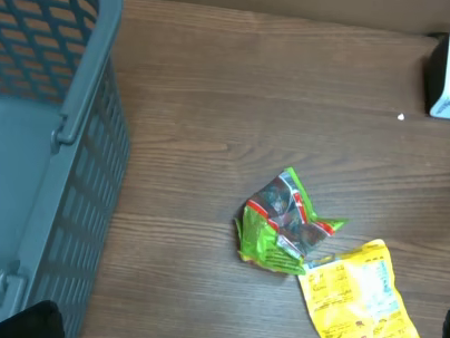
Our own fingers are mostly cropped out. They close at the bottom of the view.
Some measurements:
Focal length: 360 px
the printed packet at (363, 325) L/R of the fingertips	right
forward gap from the gripper tips along the approach axis to the printed packet at (363, 325) (metres)	0.282
